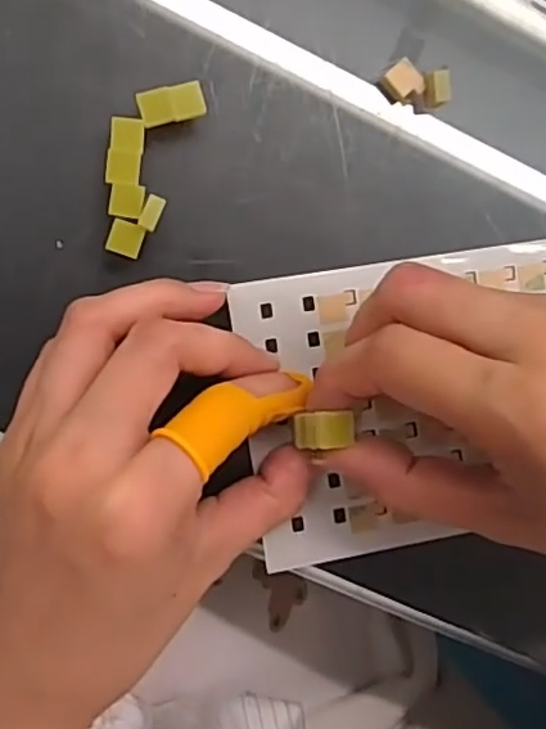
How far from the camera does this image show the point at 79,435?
0.621 ft

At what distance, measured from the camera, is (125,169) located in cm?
22.2

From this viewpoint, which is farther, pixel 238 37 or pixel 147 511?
pixel 238 37

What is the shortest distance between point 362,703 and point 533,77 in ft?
2.786

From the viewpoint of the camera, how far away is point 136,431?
0.197 m

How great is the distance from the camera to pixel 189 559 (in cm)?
21.0

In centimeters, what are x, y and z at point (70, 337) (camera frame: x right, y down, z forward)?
(-5.7, -0.8, 20.1)

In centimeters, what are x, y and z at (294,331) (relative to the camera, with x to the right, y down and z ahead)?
(0.7, -1.2, 24.1)

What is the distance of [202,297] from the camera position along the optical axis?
219 millimetres

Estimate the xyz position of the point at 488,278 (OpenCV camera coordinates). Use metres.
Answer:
(0.075, -0.031, 0.255)

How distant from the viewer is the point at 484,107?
1025 mm

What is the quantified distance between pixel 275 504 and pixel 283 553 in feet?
0.095

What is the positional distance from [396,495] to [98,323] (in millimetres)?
98

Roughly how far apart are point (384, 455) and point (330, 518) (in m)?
0.046

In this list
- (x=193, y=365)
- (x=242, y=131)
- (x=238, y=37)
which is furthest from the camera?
(x=238, y=37)

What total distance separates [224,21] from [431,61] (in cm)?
34.0

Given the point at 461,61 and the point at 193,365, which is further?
the point at 461,61

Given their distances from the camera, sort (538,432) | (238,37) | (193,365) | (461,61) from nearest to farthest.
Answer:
(538,432) → (193,365) → (238,37) → (461,61)

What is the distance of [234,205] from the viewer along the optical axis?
0.237 metres

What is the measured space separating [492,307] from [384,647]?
0.920 feet

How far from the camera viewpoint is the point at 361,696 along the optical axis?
0.384 m

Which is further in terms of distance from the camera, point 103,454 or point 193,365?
point 193,365

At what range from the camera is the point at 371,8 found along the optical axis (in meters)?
1.005
